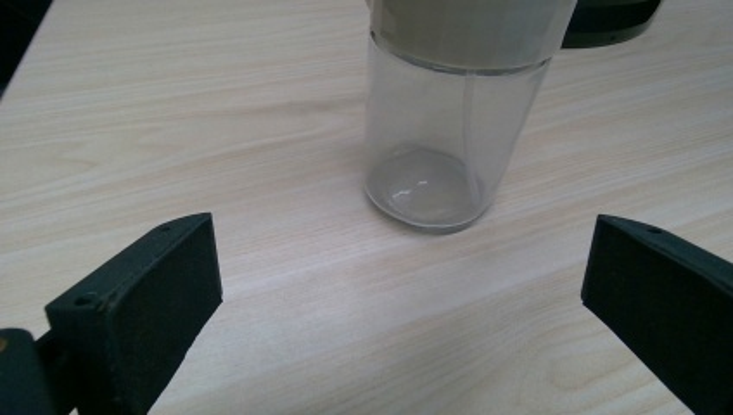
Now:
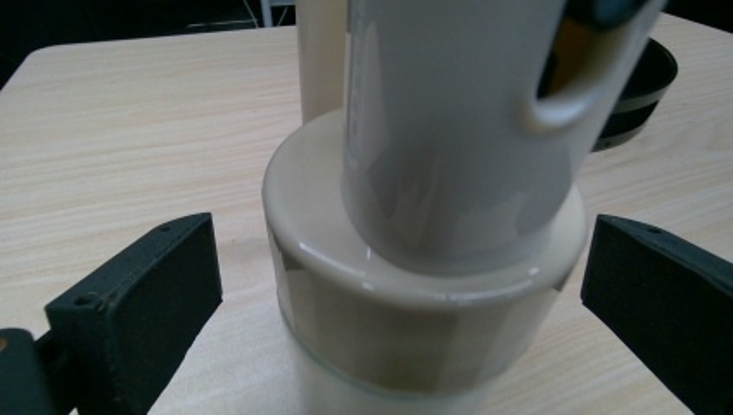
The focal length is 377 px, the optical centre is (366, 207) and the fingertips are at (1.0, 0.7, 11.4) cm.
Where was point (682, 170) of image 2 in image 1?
[678, 59]
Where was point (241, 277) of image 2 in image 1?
[300, 124]
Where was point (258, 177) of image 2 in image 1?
[303, 61]
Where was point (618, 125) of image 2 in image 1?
[621, 19]
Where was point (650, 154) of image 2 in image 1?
[651, 48]
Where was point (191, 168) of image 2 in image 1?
[242, 55]
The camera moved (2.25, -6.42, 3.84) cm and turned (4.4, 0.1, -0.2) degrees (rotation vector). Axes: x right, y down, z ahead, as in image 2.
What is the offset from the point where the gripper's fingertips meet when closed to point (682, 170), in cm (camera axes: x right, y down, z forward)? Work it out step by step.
Same point in image 1: (678, 59)
Lens distortion: small
With the camera's turn undone = (678, 59) rotated by (-4.4, -0.1, 0.2) degrees = (669, 93)
Shift in y = 93 - 170 = -77 px
Pixels from centre = 93 - 207 = -114 px
Depth = (focal length * move down - pixels from centre * move ahead) / shift = (377 * (-6.42) - (-114) * 3.84) / (-77) = (-2420.34 - (-437.76)) / (-77) = -1982.58 / (-77) = 25.7 cm
Right of the camera ≈ 21.8 cm
Down from the camera ≈ -2.6 cm
Offset = (right, down, depth) - fingertips = (21.8, -2.6, 25.7) - (1.0, 0.7, 11.4) = (20.8, -3.3, 14.3) cm
If I closed now, would that point be between the fingertips? no
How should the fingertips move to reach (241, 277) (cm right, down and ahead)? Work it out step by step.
Same point in image 1: (300, 124)
Lens distortion: small
With the camera's turn undone = (300, 124) rotated by (-4.4, -0.1, 0.2) degrees = (300, 154)
Shift in y = 154 - 277 = -123 px
Pixels from centre = 154 - 207 = -53 px
Depth = (focal length * move down - pixels from centre * move ahead) / shift = (377 * (-6.42) - (-53) * 3.84) / (-123) = (-2420.34 - (-203.52)) / (-123) = -2216.82 / (-123) = 18.0 cm
Right of the camera = (x - centre x) * depth / focal length = (241 - 366) * 18.0 / 377 = -6.0 cm
Down from the camera = (y - centre y) * depth / focal length = (277 - 207) * 18.0 / 377 = 3.3 cm
Offset = (right, down, depth) - fingertips = (-6.0, 3.3, 18.0) - (1.0, 0.7, 11.4) = (-7.0, 2.6, 6.6) cm
If I closed now, would that point be between the fingertips? no
